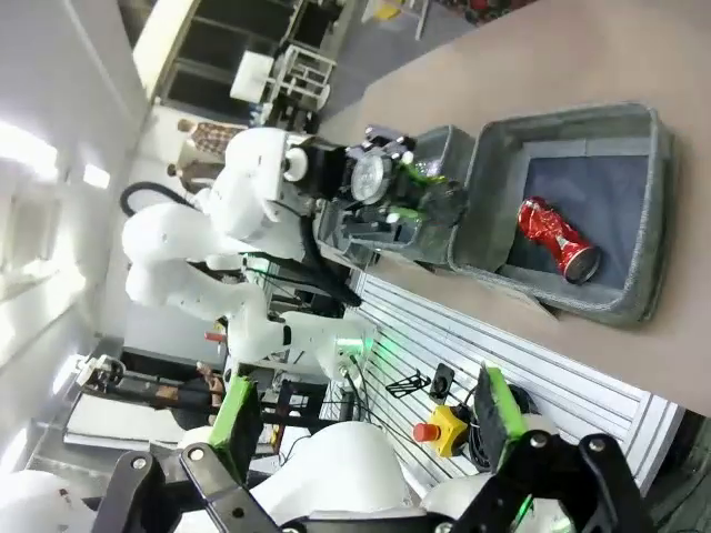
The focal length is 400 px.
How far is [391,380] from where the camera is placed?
100.8cm

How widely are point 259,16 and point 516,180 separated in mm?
5894

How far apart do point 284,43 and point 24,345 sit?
16.706 feet

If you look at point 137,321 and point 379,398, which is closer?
point 379,398

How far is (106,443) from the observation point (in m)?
2.92

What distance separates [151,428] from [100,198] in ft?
9.22

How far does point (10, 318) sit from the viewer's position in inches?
88.92

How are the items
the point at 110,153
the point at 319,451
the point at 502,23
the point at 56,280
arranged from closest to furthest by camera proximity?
the point at 319,451
the point at 502,23
the point at 56,280
the point at 110,153

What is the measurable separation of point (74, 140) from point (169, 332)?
330.3 centimetres

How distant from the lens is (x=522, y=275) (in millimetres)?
517

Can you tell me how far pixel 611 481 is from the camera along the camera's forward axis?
0.07 m

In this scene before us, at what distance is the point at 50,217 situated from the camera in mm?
2786

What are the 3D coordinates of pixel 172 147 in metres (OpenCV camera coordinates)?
(-2.747, -1.912, 5.396)

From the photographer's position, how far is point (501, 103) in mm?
639

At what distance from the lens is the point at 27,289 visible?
8.301ft

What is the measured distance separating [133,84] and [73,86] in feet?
6.30

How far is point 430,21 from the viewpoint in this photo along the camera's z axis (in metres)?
2.72

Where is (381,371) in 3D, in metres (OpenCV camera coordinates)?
(0.068, 0.260, 1.063)

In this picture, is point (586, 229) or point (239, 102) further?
point (239, 102)

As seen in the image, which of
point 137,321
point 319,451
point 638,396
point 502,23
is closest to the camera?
point 319,451

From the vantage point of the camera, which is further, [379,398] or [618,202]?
[379,398]

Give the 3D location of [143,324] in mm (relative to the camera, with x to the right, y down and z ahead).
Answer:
(-3122, 734, 5330)

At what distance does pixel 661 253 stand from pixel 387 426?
80.0 centimetres
